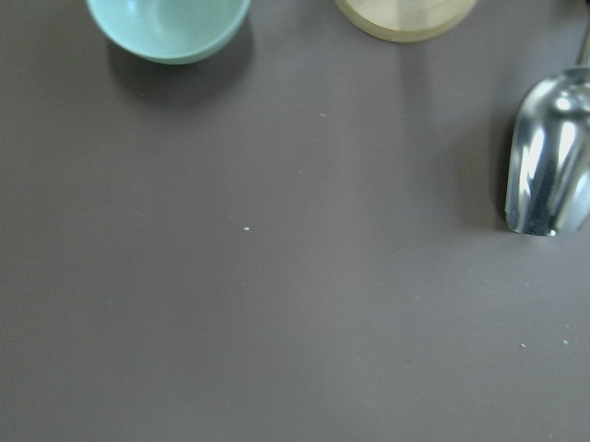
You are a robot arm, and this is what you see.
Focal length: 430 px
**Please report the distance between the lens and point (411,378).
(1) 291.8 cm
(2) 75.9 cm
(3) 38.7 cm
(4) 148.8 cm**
3

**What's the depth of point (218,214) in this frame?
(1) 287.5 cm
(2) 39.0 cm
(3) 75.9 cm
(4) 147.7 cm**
2

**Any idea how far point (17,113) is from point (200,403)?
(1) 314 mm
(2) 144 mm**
1

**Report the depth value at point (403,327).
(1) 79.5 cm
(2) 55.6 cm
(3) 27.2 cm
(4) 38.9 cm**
4

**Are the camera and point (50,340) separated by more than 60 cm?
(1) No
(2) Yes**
1

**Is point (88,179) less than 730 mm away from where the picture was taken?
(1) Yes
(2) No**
1

